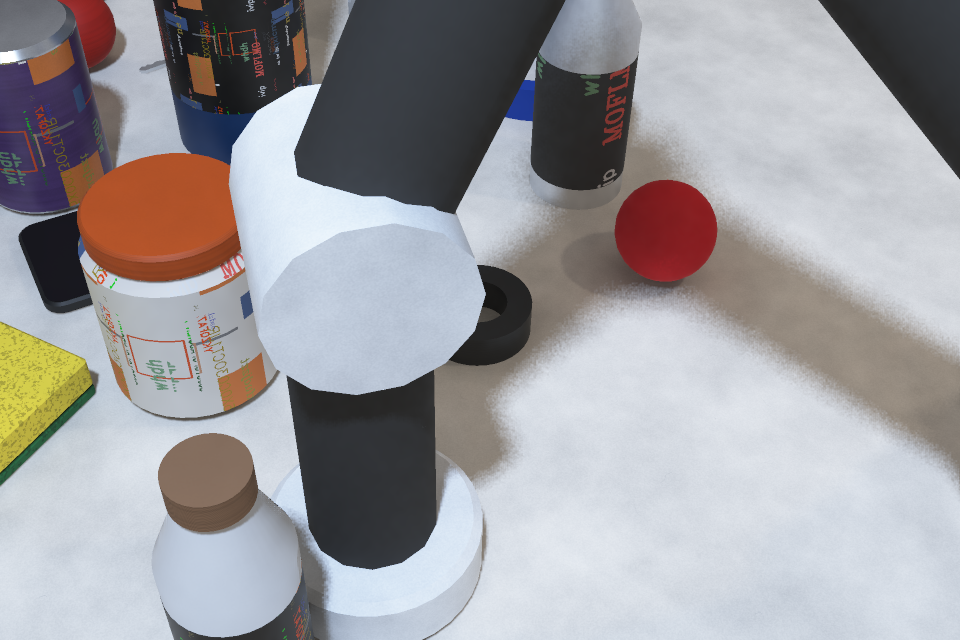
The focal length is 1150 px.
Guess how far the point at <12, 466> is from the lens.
0.546 m

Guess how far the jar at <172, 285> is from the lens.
0.512 m

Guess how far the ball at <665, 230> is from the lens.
0.615 m

